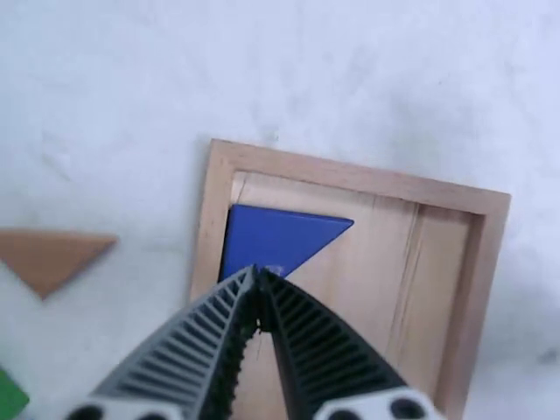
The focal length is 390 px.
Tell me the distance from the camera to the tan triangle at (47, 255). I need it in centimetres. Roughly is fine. About 14 centimeters from the camera.
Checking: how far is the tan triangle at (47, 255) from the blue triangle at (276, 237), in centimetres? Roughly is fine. About 8 centimeters, straight-line.
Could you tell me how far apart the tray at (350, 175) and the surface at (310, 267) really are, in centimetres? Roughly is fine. It comes to 4 centimeters.
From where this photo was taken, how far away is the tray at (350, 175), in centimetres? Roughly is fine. 15 centimeters, roughly.
